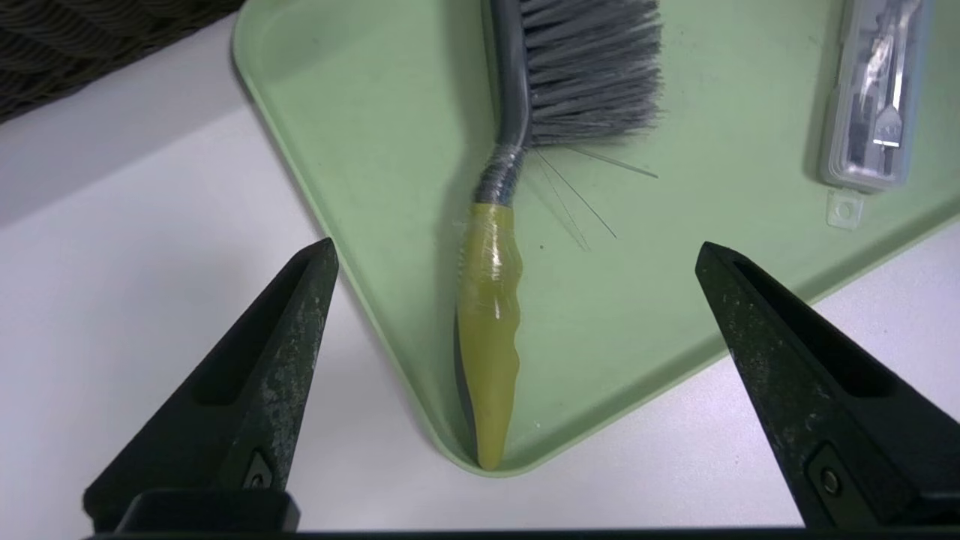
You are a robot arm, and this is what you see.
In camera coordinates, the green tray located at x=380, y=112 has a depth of 9.7 inches.
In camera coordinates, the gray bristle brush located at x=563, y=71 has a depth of 8.2 inches.
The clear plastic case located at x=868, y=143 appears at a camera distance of 9.2 inches.
